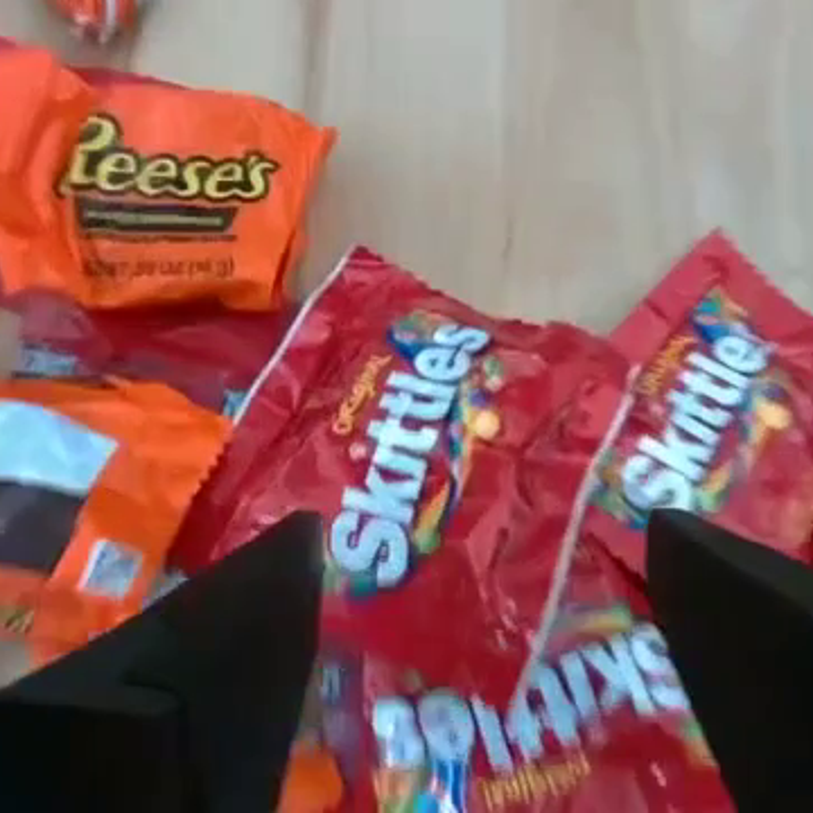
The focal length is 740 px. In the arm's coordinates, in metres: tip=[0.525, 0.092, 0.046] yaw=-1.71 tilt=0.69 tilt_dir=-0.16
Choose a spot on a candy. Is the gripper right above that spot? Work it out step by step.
Candy: pixel (436, 452)
Going straight down, the gripper lands at: (473, 556)
Offset right in the image ≈ -0.007 m
Offset up in the image ≈ 0.019 m
Image right, in the arm's axes = (cos(yaw), sin(yaw)) = (cos(-1.71), sin(-1.71)) = (-0.139, -0.990)
Image up, in the arm's axes = (-sin(yaw), cos(yaw)) = (0.990, -0.139)
Move = offset right × image right + offset up × image up = -0.007 × (-0.139, -0.990) + 0.019 × (0.990, -0.139) = (0.020, 0.004) m
Target = tip + move = (0.525, 0.092) + (0.020, 0.004) = (0.545, 0.096) m
Distance to move = √(0.020² + 0.004²) = 0.02040 m
Lined up (within 0.02 m)? 0.02040 ≥ 0.02, so no
